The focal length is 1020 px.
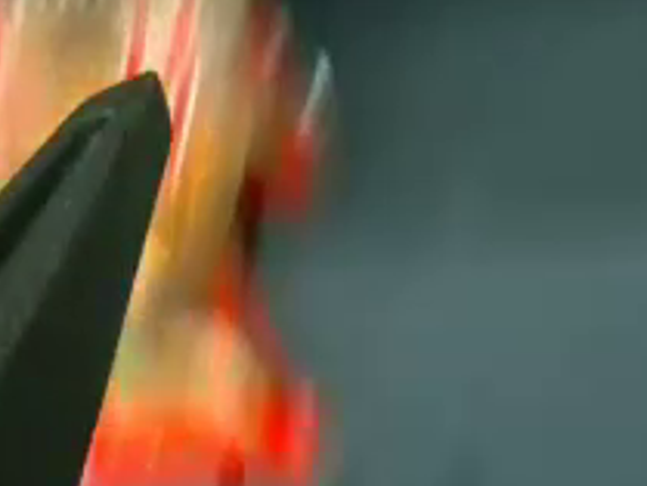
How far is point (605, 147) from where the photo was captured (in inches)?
15.15

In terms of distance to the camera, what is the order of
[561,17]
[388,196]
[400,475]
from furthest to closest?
[561,17]
[388,196]
[400,475]

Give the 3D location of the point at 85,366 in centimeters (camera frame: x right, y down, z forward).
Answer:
(-2.3, 1.2, 10.7)

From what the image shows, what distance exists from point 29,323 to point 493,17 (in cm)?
39.4

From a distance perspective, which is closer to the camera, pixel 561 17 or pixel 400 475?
pixel 400 475

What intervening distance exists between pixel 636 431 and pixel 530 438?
0.031 meters

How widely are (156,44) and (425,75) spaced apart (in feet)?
0.471

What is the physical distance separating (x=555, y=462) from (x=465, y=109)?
0.166m

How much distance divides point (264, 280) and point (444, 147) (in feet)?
0.297

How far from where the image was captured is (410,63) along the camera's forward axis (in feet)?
1.440

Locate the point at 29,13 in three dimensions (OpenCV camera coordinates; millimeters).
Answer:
(-87, -69, 321)

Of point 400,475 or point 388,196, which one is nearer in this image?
point 400,475

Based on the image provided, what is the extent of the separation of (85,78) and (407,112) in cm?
14.2

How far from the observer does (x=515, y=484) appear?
0.292 m

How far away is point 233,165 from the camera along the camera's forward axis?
33.0cm

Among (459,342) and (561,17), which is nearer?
(459,342)

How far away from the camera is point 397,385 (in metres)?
0.322

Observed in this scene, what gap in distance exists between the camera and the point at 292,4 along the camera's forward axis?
18.85 inches

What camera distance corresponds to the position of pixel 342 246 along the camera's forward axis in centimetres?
36.6

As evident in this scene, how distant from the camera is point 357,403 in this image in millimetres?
320

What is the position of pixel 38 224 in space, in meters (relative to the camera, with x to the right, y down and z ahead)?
(-0.027, -0.002, 0.104)

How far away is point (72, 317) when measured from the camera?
104 mm

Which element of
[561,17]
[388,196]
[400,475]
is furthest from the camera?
[561,17]
